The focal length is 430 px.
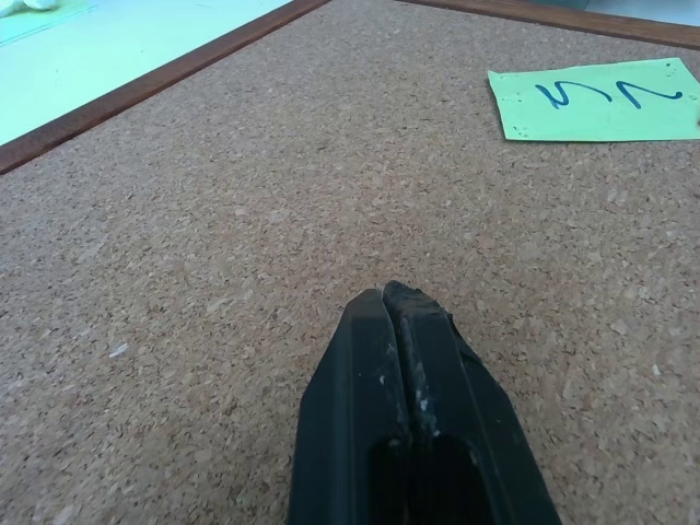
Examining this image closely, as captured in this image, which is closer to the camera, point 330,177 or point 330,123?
point 330,177

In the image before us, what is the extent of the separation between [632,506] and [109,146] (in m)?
0.194

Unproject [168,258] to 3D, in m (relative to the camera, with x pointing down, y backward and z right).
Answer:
(-0.002, -0.125, -0.053)

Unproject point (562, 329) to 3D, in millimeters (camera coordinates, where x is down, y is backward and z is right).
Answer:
(15, -99, 50)

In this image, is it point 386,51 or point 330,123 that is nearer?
point 330,123

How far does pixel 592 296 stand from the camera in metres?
0.104

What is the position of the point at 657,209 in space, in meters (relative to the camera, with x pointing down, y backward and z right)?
(-0.016, -0.120, 0.088)

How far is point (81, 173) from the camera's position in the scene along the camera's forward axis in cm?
15.7

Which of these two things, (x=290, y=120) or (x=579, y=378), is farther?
(x=290, y=120)

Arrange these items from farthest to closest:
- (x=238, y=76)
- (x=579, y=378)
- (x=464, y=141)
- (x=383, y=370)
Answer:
(x=238, y=76) > (x=464, y=141) > (x=579, y=378) > (x=383, y=370)

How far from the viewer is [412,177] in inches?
5.43

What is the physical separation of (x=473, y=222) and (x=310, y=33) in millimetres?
157

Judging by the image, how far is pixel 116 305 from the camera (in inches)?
4.54

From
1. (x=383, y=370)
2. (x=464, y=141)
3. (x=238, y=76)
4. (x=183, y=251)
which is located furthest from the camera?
(x=238, y=76)

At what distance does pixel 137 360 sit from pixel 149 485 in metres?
0.030

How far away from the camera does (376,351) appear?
0.072 metres

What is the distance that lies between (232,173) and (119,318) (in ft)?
0.202

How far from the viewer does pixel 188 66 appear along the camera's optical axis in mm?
209

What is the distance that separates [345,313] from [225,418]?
0.035 metres

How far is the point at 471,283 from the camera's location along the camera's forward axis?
0.110 metres

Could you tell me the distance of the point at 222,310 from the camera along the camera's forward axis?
0.111m

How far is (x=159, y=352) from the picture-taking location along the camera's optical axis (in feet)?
0.344

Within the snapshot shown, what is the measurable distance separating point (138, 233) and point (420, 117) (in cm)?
10.6
